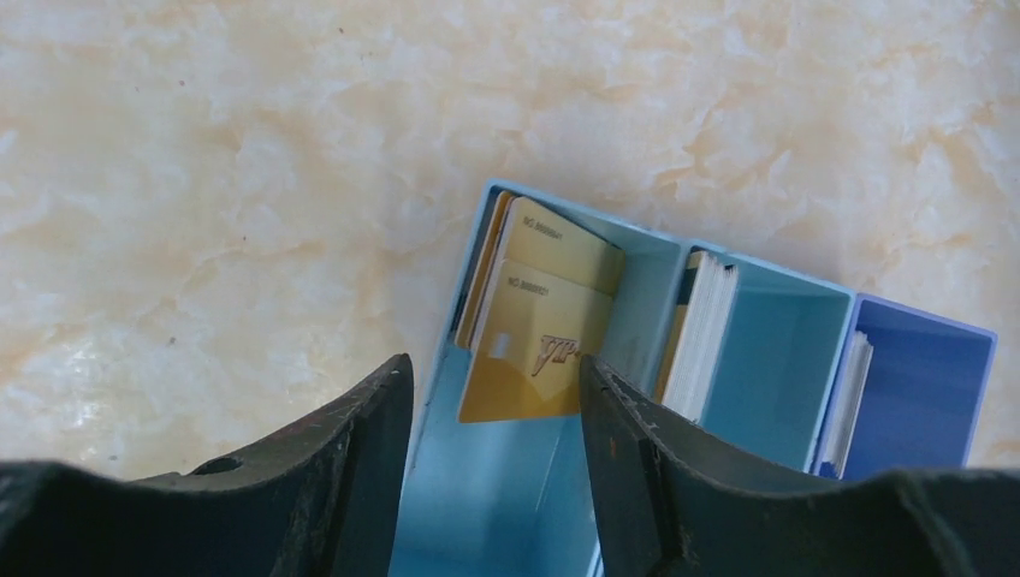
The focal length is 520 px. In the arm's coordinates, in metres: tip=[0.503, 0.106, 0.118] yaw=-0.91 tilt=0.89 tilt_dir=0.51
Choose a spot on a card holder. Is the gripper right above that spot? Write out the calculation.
Card holder: at (932, 355)
Where the gripper would land: (489, 358)
Offset right in the picture ≈ 0.210 m
Offset up in the picture ≈ -0.006 m
Picture right, in the arm's axes = (cos(yaw), sin(yaw)) = (cos(-0.91), sin(-0.91)) = (0.614, -0.790)
Picture up, in the arm's axes = (-sin(yaw), cos(yaw)) = (0.790, 0.614)
Move = offset right × picture right + offset up × picture up = 0.210 × (0.614, -0.790) + (-0.006) × (0.790, 0.614) = (0.124, -0.170) m
Target = tip + move = (0.503, 0.106) + (0.124, -0.170) = (0.627, -0.064) m
Length of the move = √(0.124² + (-0.170)²) = 0.210 m
Lined up (within 0.02 m)? 0.210 ≥ 0.02, so no
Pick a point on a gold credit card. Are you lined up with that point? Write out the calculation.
Gold credit card: at (543, 317)
Where the gripper would land: (489, 358)
Offset right in the picture ≈ 0.021 m
Offset up in the picture ≈ 0.013 m
Picture right, in the arm's axes = (cos(yaw), sin(yaw)) = (cos(-0.91), sin(-0.91)) = (0.614, -0.790)
Picture up, in the arm's axes = (-sin(yaw), cos(yaw)) = (0.790, 0.614)
Move = offset right × picture right + offset up × picture up = 0.021 × (0.614, -0.790) + 0.013 × (0.790, 0.614) = (0.023, -0.009) m
Target = tip + move = (0.503, 0.106) + (0.023, -0.009) = (0.526, 0.097) m
Length of the move = √(0.023² + (-0.009)²) = 0.025 m
Lined up (within 0.02 m)? 0.025 ≥ 0.02, so no
